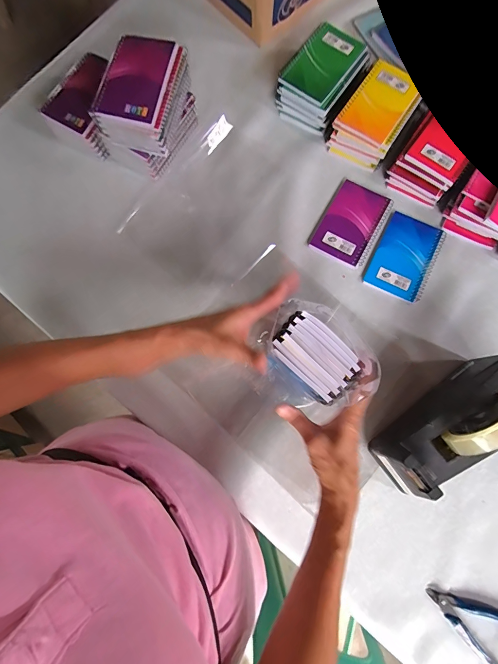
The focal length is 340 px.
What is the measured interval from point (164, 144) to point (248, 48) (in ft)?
0.94

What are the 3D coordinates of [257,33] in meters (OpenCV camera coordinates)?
(0.015, -0.524, 0.589)

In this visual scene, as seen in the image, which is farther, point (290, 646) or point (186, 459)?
point (186, 459)

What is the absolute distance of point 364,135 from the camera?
539mm

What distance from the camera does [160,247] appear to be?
526mm

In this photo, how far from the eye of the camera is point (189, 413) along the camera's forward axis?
481 millimetres

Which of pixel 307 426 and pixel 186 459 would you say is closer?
pixel 307 426

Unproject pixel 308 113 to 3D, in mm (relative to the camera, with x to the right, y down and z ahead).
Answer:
(99, -362, 556)

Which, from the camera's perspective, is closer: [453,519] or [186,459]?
[186,459]

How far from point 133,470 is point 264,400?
209mm

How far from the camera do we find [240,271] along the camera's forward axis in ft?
1.67

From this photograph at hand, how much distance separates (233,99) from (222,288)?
35.0cm

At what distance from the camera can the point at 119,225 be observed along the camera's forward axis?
20.93 inches

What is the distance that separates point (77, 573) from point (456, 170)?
2.100 ft

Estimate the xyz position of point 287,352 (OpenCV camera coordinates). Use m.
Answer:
(0.042, 0.022, 0.363)

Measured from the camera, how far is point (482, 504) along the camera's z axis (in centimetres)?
44.4

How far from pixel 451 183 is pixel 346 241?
0.17 m

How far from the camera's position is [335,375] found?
1.177 feet

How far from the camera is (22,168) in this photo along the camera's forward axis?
581 millimetres

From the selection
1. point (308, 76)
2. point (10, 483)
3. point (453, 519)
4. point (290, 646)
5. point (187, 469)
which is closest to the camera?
point (10, 483)

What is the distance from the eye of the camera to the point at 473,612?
42.3cm

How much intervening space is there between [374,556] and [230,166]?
0.61 m

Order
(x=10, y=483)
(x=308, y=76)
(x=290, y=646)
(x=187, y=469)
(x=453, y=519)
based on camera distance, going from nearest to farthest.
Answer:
(x=10, y=483), (x=290, y=646), (x=187, y=469), (x=453, y=519), (x=308, y=76)
